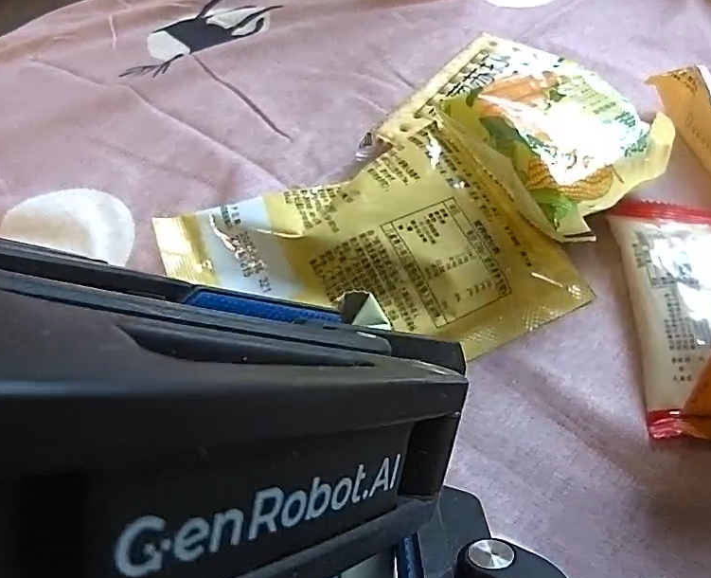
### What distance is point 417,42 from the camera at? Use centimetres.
Around 29.5 cm.

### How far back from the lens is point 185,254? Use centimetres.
19.3 cm or so.

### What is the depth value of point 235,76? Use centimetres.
Approximately 28.2 cm.

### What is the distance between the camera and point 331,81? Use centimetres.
Roughly 27.4 cm.

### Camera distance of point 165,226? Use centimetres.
About 19.7 cm.

